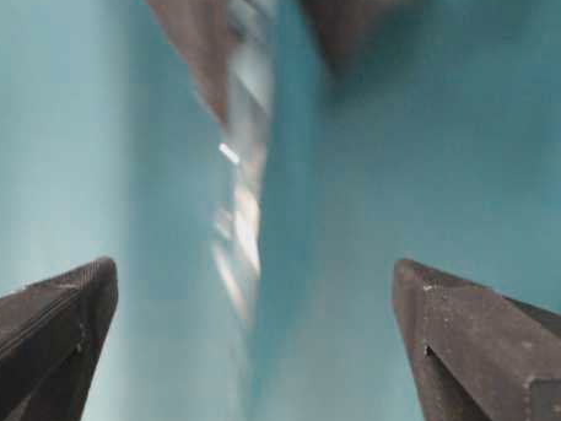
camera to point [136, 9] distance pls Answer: About 0.295 meters from the camera.
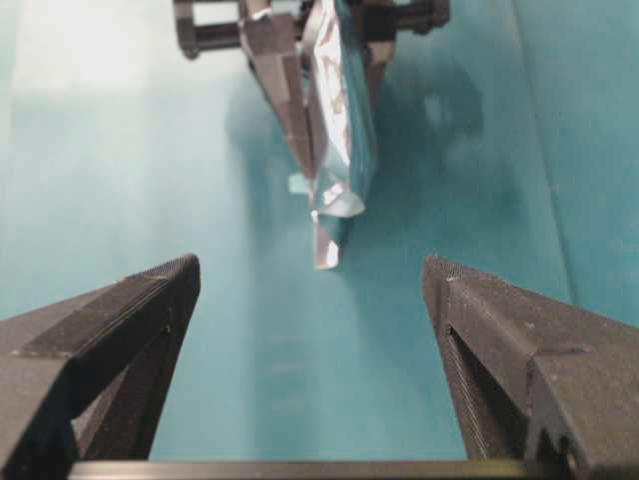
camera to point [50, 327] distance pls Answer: About 0.103 meters from the camera.
